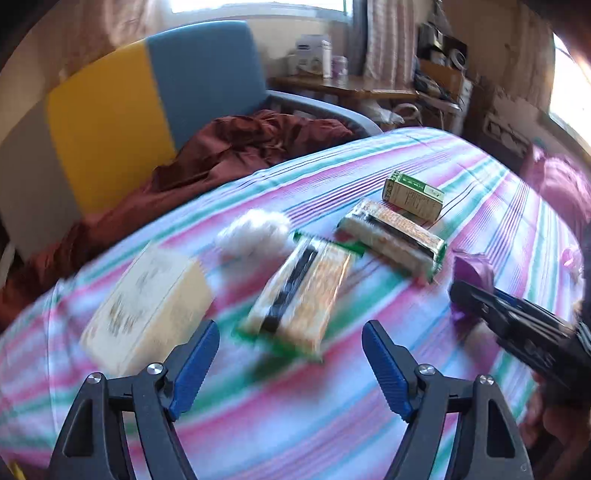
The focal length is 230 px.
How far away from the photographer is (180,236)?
0.225m

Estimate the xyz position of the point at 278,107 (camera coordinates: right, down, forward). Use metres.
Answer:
(-0.058, -0.470, 0.712)

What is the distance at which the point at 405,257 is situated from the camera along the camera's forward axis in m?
0.187

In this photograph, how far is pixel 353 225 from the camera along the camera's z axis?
0.211 metres

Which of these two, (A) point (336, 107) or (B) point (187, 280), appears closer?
(B) point (187, 280)

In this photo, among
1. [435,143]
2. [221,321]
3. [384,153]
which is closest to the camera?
[221,321]

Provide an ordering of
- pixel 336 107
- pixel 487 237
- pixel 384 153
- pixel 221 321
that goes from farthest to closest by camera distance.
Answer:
pixel 336 107 → pixel 384 153 → pixel 487 237 → pixel 221 321

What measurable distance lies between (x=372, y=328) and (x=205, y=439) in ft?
0.419

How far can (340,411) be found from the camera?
0.373 ft

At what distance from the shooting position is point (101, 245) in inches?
8.49

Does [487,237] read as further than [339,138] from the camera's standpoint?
No

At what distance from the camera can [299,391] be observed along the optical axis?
125mm

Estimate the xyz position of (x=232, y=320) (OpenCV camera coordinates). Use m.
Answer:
(-0.048, 0.060, 0.162)

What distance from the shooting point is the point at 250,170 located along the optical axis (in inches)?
15.11

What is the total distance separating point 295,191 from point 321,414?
22.9 cm

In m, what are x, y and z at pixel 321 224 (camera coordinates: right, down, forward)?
(0.026, -0.015, 0.231)

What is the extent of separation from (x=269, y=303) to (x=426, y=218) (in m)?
0.206

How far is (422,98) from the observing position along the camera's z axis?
3.838ft

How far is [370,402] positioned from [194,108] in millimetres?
806

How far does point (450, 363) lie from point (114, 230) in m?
0.381

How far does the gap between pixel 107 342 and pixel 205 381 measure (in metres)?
0.072

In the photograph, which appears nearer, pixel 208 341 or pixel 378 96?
pixel 208 341

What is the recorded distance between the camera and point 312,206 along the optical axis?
0.251m
